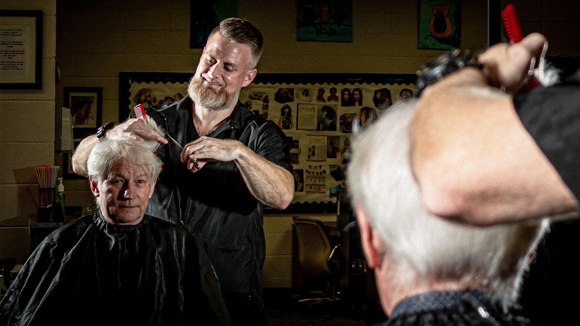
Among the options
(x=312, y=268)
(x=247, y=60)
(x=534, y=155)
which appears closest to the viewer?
(x=534, y=155)

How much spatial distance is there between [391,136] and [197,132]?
1.41 m

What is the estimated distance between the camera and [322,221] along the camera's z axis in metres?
4.77

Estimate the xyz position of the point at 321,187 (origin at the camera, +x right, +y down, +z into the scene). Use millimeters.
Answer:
(341, 267, 5035)

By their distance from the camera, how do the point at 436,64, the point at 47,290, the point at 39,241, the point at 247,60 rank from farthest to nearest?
the point at 39,241
the point at 247,60
the point at 47,290
the point at 436,64

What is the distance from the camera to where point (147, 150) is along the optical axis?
5.72ft

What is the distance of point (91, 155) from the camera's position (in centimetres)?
171

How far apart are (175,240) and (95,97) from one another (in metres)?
3.43

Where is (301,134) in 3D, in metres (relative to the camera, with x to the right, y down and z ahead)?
(0.12, -0.30, 5.02)

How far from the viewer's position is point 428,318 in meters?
0.67

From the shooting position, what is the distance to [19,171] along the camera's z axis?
272cm

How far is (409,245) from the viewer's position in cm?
65

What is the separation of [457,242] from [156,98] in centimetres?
449

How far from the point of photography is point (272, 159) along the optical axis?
1.88 m

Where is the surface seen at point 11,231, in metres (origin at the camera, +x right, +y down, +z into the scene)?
(-1.61, 0.39, 2.72)

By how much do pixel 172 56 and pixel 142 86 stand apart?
43 centimetres

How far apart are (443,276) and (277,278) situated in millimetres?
4439

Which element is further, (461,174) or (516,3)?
(516,3)

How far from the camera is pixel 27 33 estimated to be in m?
2.69

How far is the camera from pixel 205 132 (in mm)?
1981

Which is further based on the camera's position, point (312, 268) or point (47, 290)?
point (312, 268)

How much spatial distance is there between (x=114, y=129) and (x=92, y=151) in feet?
0.41

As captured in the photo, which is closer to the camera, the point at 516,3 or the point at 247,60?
the point at 247,60
